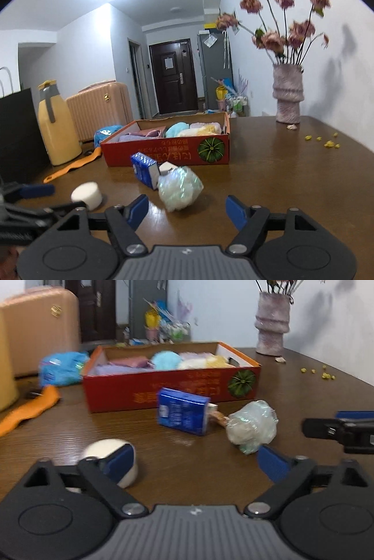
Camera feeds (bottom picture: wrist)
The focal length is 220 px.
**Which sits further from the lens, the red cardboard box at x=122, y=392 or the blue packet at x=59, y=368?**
blue packet

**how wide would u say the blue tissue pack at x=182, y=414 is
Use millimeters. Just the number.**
77

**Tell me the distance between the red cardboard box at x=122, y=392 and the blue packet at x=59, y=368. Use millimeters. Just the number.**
228

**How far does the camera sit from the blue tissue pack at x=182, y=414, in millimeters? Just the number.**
307

